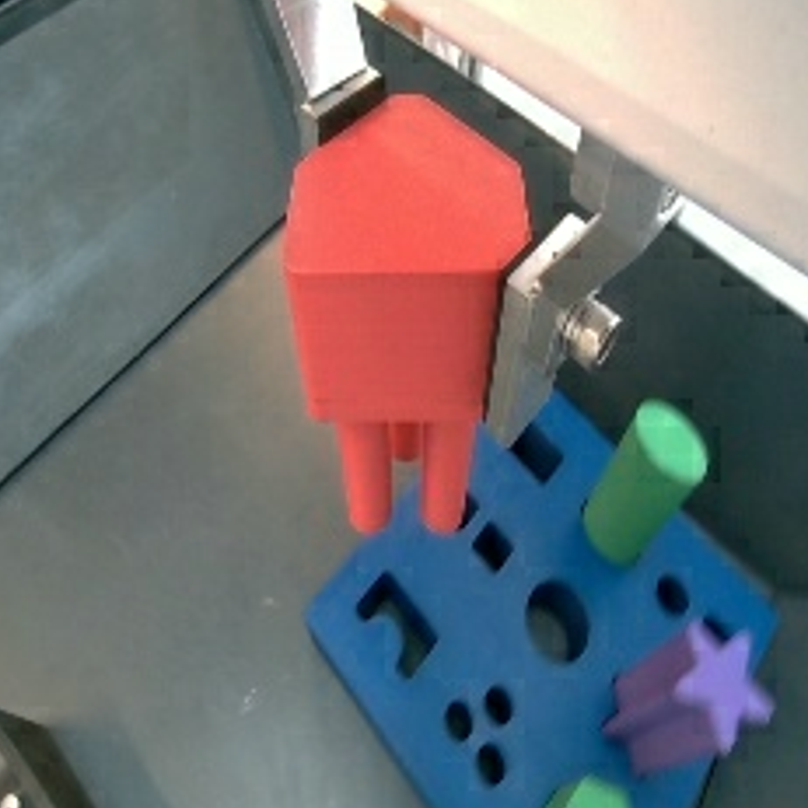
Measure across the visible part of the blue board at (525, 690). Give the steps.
Actual size: about 23.6 cm
Edge pixels: (423, 793), (690, 526)
Size in the image = sqrt((690 - 423)^2 + (793 - 526)^2) = 378 px
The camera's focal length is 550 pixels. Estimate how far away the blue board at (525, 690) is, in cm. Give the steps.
Distance from the camera = focal length * actual size / size in the image = 550 * 23.6 / 378 = 34.3 cm
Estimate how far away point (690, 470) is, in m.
0.298
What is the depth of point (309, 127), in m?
0.131
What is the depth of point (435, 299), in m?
0.114
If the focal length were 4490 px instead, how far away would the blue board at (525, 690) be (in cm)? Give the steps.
Distance from the camera = focal length * actual size / size in the image = 4490 * 23.6 / 378 = 280.3 cm
